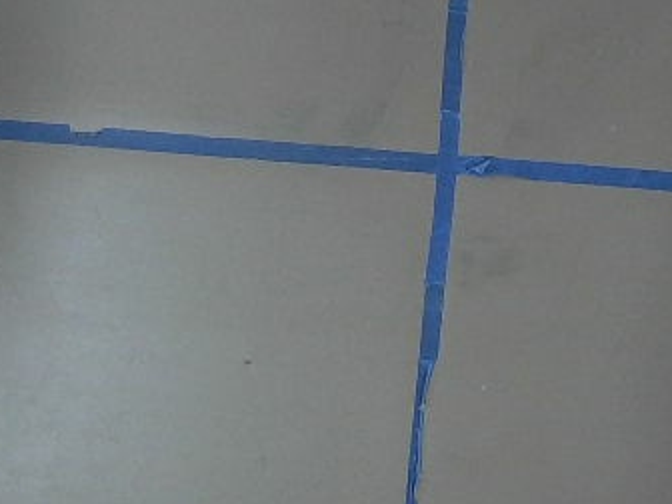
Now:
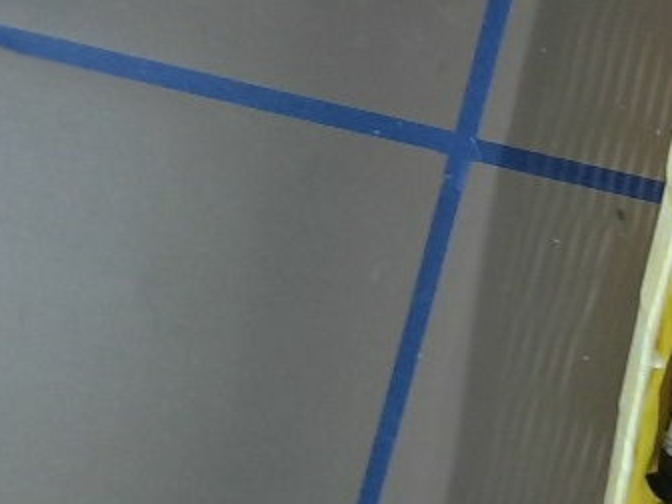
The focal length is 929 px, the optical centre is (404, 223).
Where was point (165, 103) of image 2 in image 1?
[654, 202]
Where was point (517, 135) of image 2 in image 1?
out of view
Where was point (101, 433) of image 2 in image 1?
[622, 498]
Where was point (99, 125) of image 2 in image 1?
[601, 229]
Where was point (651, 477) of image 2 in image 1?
out of view
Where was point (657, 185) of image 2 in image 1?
out of view
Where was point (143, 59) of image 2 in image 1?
[633, 169]
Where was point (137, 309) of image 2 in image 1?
[644, 382]
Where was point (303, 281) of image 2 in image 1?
out of view
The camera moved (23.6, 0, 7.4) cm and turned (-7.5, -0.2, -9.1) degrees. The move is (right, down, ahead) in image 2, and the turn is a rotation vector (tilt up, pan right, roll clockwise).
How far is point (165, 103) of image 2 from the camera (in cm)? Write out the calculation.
Same point in image 1: (654, 202)
Lens distortion: small
With the camera's turn undone = (654, 202) rotated by (7.5, 0.2, 9.1) degrees = (670, 120)
Disparity in x = 670 − 165 = 505 px
Pixels from centre = 670 − 404 = 266 px
Depth = (focal length × move right − pixels from centre × move ahead) / disparity = (929 × 23.6 − 266 × 7.4) / 505 = (21924.4 − 1968.4) / 505 = 19956 / 505 = 39.5 cm
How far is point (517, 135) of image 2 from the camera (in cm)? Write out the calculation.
Same point in image 1: out of view, so can't triangulate
Depth ≈ 40.0 cm
